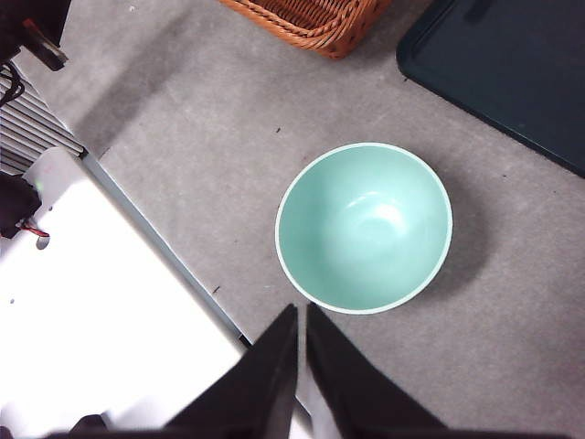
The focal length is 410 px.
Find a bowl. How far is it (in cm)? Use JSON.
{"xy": [364, 227], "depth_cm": 33.1}
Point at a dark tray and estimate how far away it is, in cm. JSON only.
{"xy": [511, 74], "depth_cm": 32.4}
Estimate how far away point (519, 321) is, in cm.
27.5
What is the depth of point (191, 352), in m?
0.352
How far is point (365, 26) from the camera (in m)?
0.373
